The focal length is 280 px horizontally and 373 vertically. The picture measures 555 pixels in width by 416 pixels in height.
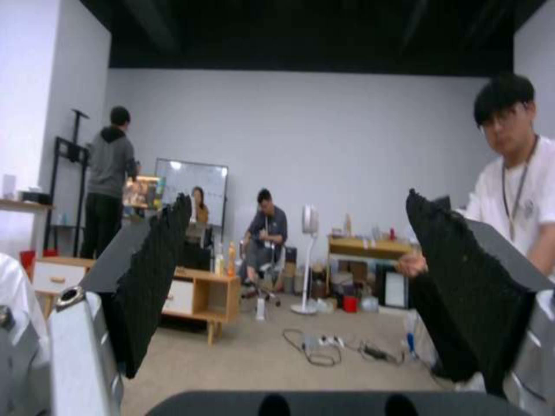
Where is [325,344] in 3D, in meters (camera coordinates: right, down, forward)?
(0.392, 0.907, 2.429)

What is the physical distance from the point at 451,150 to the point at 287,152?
115.84 inches

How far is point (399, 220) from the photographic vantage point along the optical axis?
4.983 metres

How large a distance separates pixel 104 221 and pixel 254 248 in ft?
5.757

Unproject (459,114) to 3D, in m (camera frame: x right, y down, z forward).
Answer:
(3.219, -1.221, 5.041)

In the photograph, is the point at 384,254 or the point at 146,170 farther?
the point at 146,170

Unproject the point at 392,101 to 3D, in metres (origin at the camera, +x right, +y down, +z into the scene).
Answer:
(2.085, -1.450, 5.223)

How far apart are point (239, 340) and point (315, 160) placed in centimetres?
348.2

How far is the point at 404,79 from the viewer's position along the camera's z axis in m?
5.229

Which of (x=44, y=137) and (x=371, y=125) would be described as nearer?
(x=44, y=137)

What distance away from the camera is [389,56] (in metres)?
5.271

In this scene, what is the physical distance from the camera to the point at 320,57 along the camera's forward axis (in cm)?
544.9

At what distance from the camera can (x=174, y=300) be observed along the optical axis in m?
2.242

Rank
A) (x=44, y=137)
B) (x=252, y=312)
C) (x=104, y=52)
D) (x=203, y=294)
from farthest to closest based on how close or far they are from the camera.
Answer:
(x=104, y=52), (x=44, y=137), (x=252, y=312), (x=203, y=294)

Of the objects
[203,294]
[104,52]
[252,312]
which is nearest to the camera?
[203,294]

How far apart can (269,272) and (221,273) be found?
5.396ft

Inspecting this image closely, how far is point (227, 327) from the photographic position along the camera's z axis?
2614 millimetres

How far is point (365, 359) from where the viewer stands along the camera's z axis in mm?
2203

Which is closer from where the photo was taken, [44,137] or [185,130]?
[44,137]

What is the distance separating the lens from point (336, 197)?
5.210 m

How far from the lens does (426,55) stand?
5.181m

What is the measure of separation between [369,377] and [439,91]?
4.661 m

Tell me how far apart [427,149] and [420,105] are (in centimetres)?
63.9
